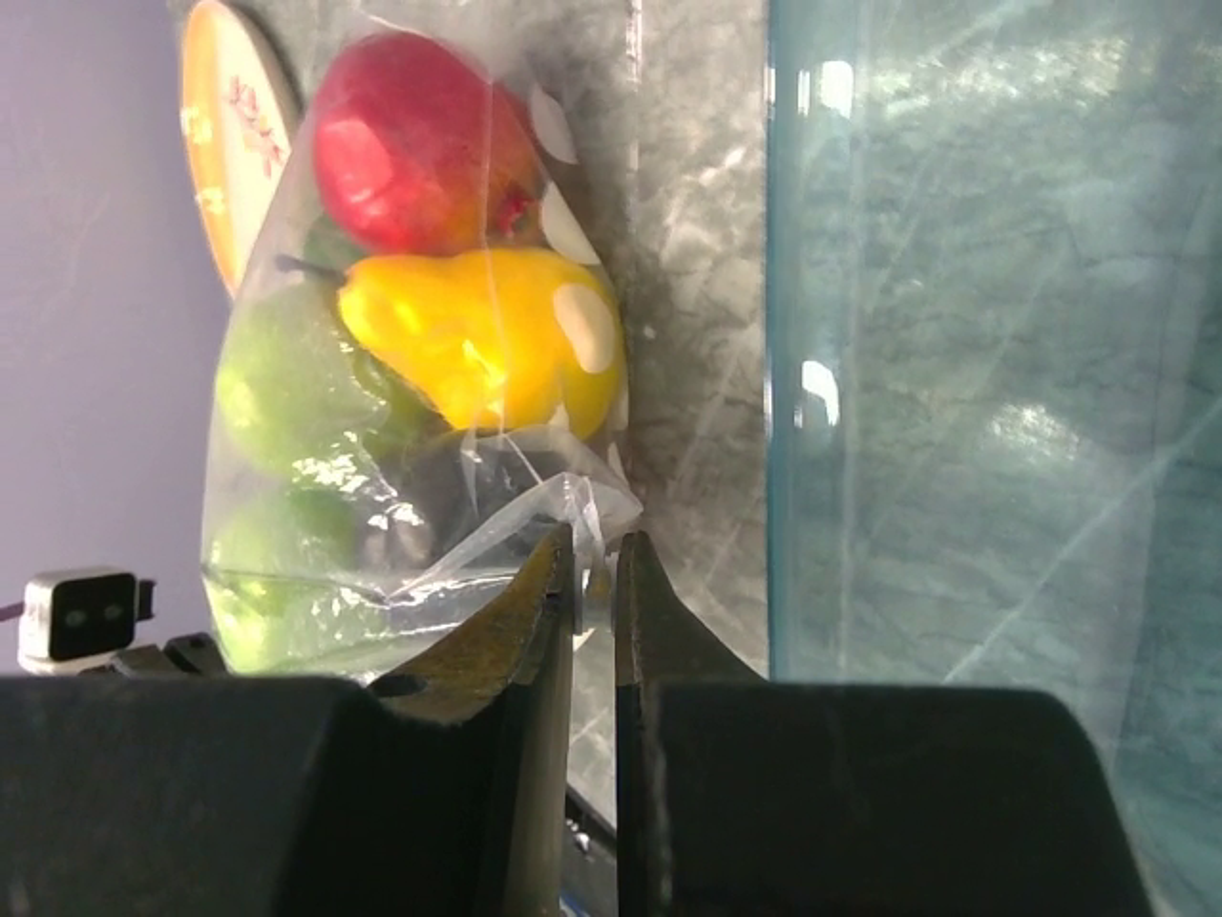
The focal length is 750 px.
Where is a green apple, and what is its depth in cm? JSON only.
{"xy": [308, 402], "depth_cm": 22.1}
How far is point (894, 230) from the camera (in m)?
0.184
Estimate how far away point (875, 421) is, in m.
0.202
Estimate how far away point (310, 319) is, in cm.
22.7
